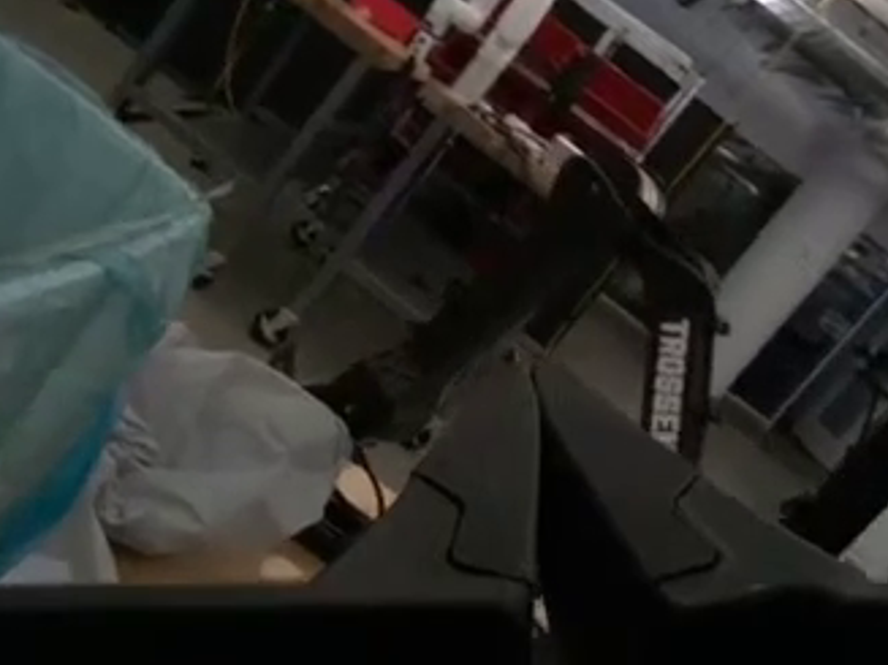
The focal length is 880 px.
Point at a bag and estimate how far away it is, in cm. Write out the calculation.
Position in the image: (226, 451)
Opposite edges: (191, 550), (260, 364)
Size in the image = sqrt((260 - 191)**2 + (550 - 364)**2) = 198 px
Physical size ~ 13.2 cm
Depth = focal length * physical size / size in the image = 880 * 13.2 / 198 = 58.7 cm
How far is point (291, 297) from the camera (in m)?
3.286
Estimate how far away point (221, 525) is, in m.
0.583
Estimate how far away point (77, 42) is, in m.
4.177
